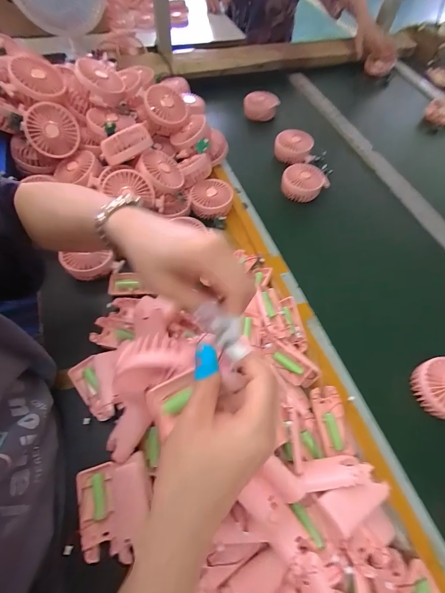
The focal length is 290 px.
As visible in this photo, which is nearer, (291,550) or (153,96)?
(291,550)

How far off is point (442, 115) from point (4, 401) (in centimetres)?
119.2

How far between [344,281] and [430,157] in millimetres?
523

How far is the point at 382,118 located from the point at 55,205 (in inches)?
42.27

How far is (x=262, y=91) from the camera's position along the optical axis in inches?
31.79

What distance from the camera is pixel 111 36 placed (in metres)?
0.875

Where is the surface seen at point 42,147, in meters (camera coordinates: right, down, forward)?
(-0.332, -0.275, 0.542)

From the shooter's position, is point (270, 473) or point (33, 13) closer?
point (270, 473)

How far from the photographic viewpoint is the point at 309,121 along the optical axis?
81.6 cm

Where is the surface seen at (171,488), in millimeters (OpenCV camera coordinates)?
(-32, 121, 185)

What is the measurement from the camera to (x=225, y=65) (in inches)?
35.39

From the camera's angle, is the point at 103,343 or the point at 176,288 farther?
the point at 103,343

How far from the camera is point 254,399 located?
20.0 cm

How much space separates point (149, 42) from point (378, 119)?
0.759 meters

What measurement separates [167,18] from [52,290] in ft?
3.147

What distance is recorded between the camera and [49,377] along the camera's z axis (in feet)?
1.309

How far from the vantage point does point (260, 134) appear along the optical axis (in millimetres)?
872

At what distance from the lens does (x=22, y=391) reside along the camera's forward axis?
356 millimetres

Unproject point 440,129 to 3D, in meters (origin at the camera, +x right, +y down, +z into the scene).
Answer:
(0.633, -0.488, 0.855)

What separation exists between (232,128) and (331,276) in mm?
536

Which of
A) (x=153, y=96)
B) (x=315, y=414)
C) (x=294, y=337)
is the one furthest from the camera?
(x=153, y=96)

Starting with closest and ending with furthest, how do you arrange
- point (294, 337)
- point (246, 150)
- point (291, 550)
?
point (291, 550)
point (294, 337)
point (246, 150)

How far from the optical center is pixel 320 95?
0.879 metres
